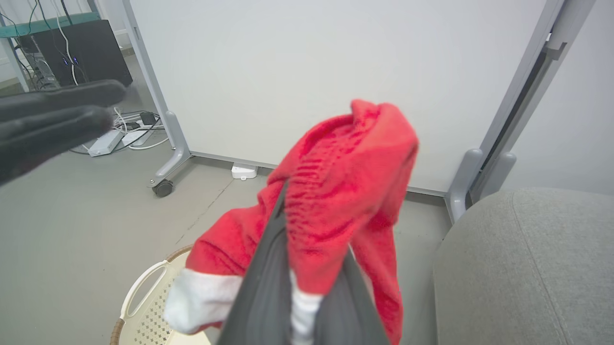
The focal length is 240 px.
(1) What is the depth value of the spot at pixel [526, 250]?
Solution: 26.6 centimetres
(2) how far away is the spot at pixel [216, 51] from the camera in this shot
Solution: 62.6 centimetres
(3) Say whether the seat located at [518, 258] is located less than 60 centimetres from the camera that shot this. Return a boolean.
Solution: True
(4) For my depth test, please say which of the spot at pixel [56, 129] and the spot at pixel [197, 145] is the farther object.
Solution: The spot at pixel [197, 145]
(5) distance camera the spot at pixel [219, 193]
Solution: 82.8 centimetres
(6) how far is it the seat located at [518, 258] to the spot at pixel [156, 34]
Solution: 91.5 centimetres
